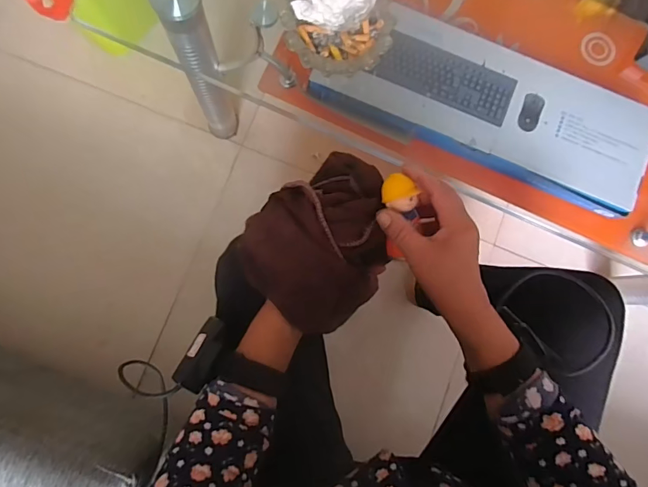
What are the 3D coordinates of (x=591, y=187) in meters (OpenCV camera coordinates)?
(0.424, -0.089, 0.673)

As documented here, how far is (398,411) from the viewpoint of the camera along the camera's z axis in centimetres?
99.0

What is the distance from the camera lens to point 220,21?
3.185ft

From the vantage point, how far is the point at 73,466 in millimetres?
474

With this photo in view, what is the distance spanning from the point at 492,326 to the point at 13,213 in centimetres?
100.5

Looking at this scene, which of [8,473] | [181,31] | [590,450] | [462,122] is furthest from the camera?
[462,122]

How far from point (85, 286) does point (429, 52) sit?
2.797 ft

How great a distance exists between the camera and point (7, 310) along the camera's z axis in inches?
35.52

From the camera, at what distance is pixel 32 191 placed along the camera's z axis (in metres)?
0.944

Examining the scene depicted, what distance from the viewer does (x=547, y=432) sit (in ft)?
1.145

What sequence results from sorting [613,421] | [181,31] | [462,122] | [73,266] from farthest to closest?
[613,421]
[73,266]
[462,122]
[181,31]

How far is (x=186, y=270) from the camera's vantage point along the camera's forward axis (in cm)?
96.3

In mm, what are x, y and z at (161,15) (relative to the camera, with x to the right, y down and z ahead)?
(-209, -293, 546)

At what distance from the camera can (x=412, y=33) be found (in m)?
0.664

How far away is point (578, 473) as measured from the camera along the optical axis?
1.107 feet

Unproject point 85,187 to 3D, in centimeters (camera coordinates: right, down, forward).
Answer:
(-54.2, -12.8, 96.3)

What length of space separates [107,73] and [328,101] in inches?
22.55

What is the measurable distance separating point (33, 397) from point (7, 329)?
1.408 ft

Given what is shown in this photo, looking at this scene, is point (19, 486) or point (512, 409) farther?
point (19, 486)

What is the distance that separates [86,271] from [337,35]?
772 millimetres

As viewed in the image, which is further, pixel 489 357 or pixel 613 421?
pixel 613 421

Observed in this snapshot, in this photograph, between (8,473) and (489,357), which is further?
(8,473)

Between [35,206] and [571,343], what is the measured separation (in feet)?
3.438
